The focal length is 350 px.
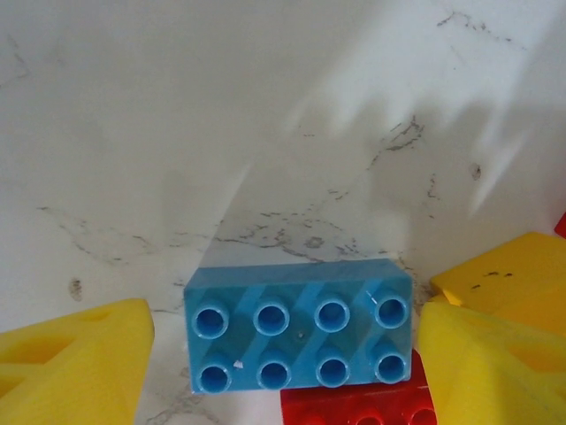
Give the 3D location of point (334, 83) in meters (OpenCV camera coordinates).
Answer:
(0.016, -0.039, 0.106)

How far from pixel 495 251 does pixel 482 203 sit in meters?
0.02

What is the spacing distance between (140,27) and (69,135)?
0.127ft

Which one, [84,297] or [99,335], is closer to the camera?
[99,335]

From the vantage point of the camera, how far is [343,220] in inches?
4.42

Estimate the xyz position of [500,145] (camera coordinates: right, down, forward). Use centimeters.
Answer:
(7.1, -2.1, 11.1)

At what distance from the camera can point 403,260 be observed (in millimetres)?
115

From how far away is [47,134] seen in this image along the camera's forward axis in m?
0.10

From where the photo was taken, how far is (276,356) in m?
0.09

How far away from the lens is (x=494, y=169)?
0.368 feet

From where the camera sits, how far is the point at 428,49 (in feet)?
0.35

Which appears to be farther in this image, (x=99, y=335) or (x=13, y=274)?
(x=13, y=274)

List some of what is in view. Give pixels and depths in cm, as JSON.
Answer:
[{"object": "red neighbour", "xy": [354, 412], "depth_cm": 9.7}]

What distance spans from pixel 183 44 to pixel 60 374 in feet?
0.29

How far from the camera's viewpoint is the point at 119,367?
7.8 cm

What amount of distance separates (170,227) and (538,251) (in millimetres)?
113

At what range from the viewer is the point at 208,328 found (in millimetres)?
91
